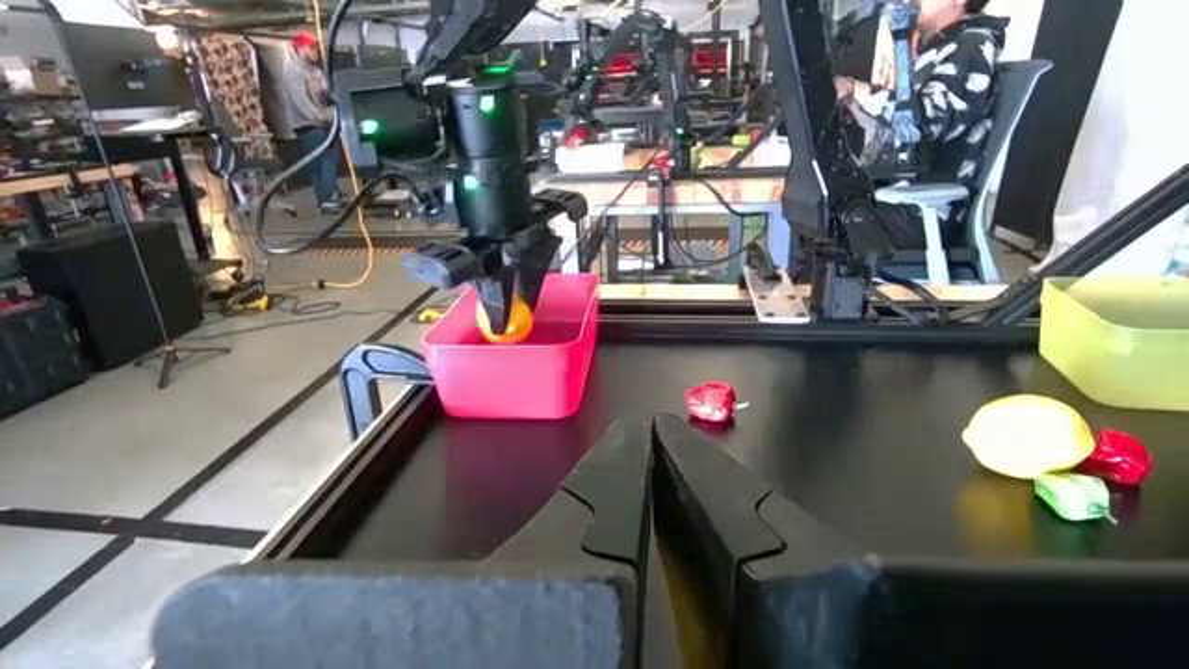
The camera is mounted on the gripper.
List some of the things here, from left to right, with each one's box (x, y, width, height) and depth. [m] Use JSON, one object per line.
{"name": "black speaker box", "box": [19, 223, 184, 147], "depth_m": 2.643}
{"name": "black computer monitor", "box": [63, 22, 132, 90], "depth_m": 3.147}
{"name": "black tripod stand", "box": [134, 342, 98, 48], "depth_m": 2.794}
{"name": "pink plastic bin", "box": [424, 273, 174, 147], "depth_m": 0.459}
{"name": "red pepper", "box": [686, 381, 50, 43], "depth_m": 0.459}
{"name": "yellow lemon", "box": [962, 394, 132, 85], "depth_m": 0.369}
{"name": "green pepper", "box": [1035, 474, 82, 50], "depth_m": 0.340}
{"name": "yellow-green plastic bin", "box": [1040, 277, 149, 134], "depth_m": 0.432}
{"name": "red pepper", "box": [1078, 429, 74, 56], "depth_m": 0.366}

